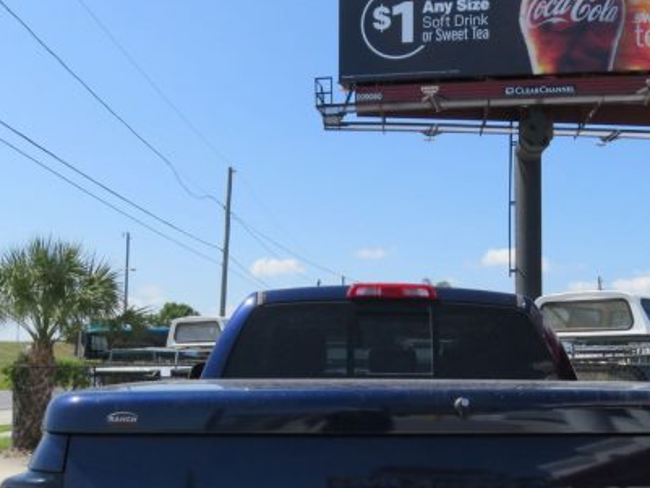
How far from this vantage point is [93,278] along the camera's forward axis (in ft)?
61.1

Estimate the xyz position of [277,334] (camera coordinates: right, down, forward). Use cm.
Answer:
(-22, 42, 438)

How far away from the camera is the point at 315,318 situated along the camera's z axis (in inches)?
172

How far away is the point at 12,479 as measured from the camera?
2.15m

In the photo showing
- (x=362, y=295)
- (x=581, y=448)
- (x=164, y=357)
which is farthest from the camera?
(x=164, y=357)

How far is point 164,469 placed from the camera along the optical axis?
206 centimetres

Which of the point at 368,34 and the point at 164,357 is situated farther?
the point at 368,34

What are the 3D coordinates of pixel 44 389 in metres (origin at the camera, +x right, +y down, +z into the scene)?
(-5.10, 2.68, 17.43)

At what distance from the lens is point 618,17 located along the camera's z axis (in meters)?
26.4

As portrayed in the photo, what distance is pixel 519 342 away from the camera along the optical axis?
4326 millimetres

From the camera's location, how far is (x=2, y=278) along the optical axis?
1827 cm

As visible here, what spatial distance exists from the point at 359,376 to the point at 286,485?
7.21 feet

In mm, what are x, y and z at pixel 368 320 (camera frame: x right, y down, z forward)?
(204, 354, 4325)

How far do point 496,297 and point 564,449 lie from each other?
7.88ft

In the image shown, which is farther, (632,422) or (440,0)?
(440,0)

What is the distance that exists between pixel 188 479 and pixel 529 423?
2.52 ft

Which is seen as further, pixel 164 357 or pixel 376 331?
pixel 164 357

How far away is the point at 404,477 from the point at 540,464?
310mm

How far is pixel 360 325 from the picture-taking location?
4.33 metres

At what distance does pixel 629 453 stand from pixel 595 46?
26018 millimetres

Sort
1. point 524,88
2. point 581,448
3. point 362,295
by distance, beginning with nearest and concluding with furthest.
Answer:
point 581,448 < point 362,295 < point 524,88

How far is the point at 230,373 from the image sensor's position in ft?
14.0

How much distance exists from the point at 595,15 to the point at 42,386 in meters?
18.2
